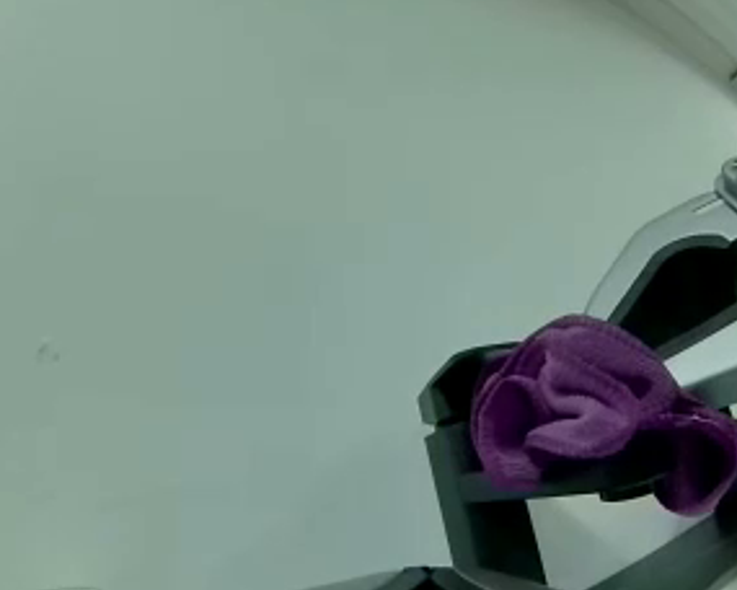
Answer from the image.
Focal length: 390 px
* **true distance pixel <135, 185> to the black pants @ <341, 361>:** Not in the image.
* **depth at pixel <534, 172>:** 19 inches.
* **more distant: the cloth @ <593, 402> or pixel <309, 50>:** Pixel <309, 50>.
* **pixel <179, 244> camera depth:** 12 inches.
